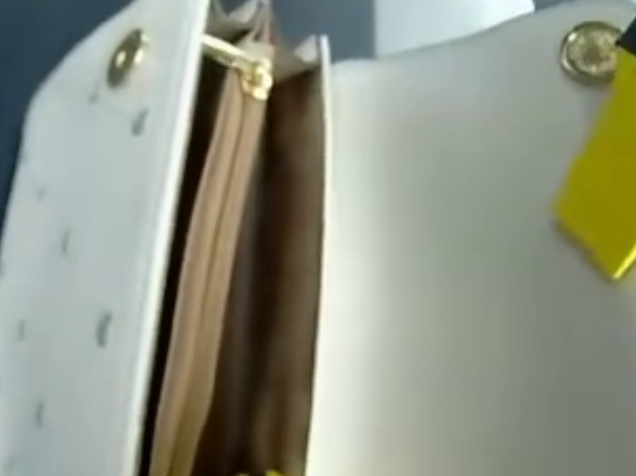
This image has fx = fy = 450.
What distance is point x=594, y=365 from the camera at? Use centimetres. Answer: 8.6
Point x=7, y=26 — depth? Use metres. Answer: 0.180
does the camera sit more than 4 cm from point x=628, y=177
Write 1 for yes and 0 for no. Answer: 1
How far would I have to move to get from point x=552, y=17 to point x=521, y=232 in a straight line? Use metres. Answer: 0.065
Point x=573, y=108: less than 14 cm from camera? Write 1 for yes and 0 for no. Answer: 1
